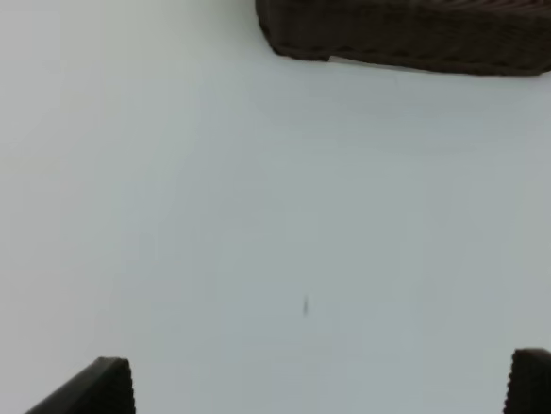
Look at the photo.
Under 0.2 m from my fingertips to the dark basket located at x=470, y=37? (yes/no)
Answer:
No.
